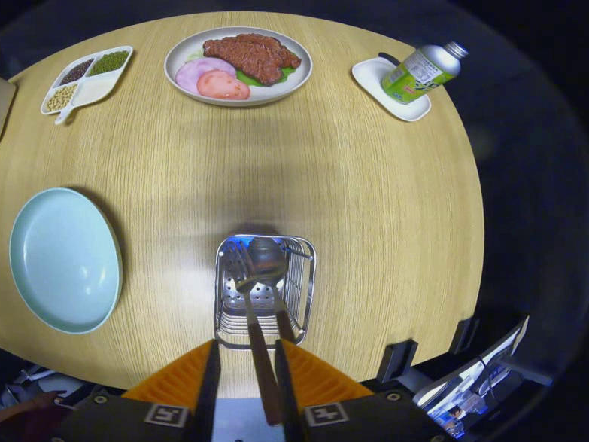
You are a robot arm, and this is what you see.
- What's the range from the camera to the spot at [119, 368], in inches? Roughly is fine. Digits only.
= 9
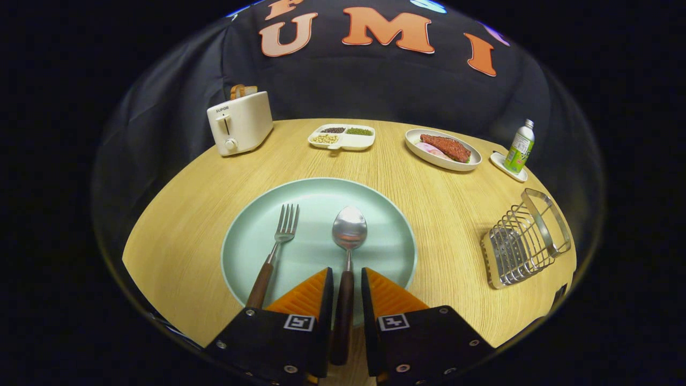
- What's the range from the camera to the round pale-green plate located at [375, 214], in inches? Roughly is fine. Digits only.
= 8
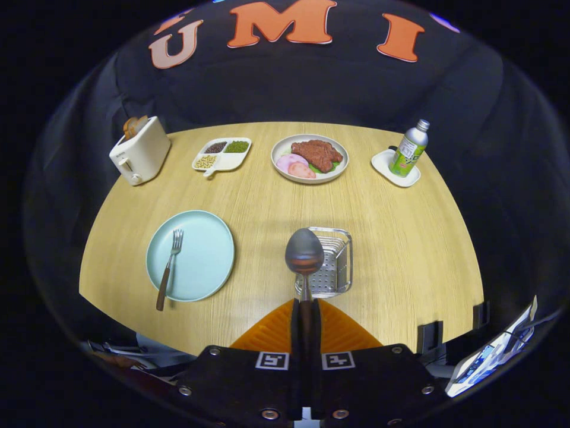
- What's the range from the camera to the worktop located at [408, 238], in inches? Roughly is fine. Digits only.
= 14
